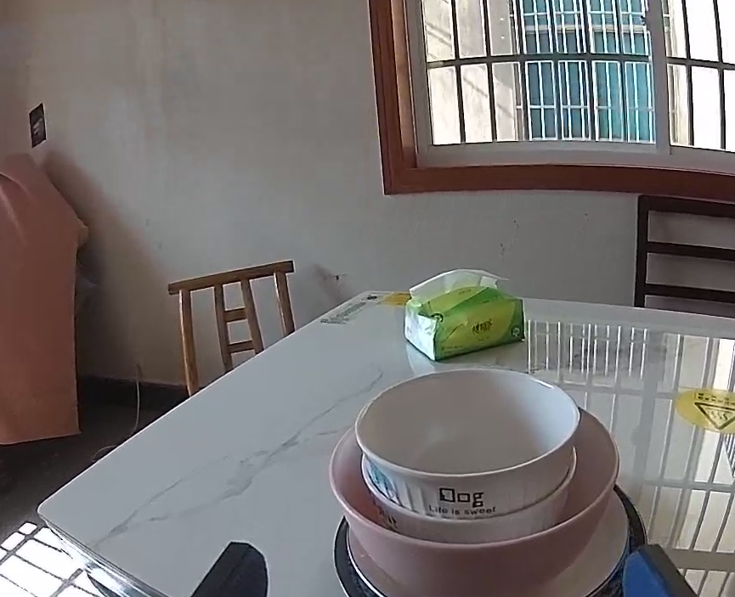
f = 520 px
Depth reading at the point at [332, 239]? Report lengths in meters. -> I'd say 1.59 m.
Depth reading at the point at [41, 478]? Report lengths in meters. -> I'd say 1.77 m.
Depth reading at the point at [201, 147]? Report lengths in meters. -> I'd say 1.71 m.
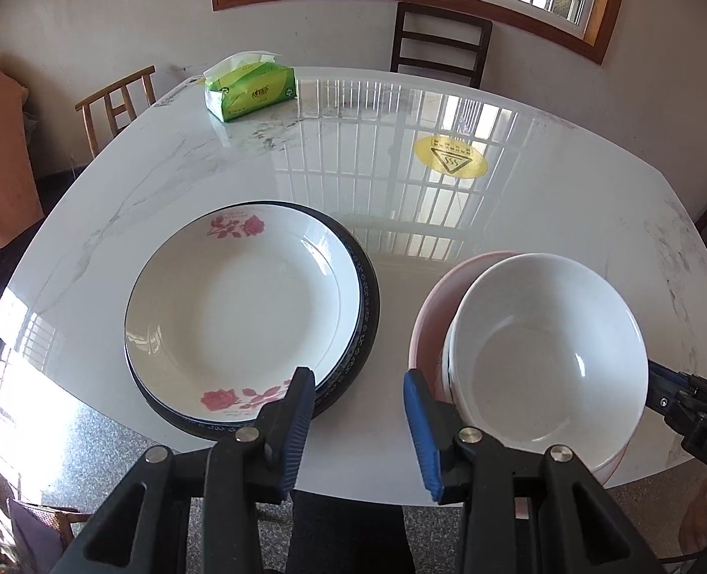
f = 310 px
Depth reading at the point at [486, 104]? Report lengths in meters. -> I'd say 0.48 m.
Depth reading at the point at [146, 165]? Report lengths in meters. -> I'd say 0.35 m.
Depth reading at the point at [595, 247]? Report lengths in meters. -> I'd say 0.29 m.
